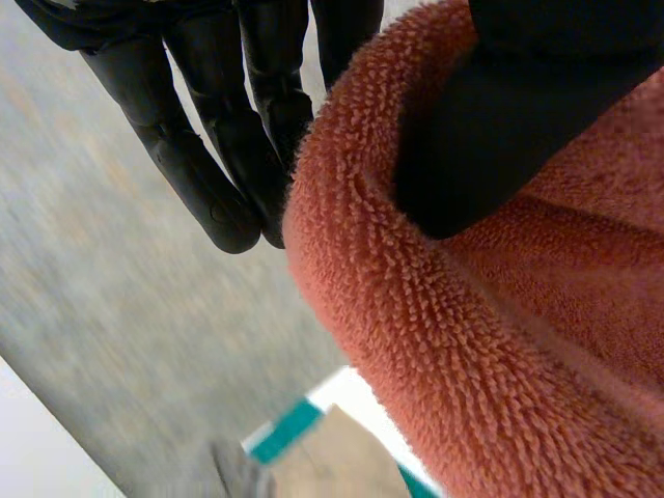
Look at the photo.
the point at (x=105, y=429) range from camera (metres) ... 0.594
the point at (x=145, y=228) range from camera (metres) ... 0.590
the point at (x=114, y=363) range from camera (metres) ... 0.592
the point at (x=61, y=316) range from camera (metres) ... 0.573
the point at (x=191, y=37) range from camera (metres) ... 0.107
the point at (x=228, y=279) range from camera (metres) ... 0.622
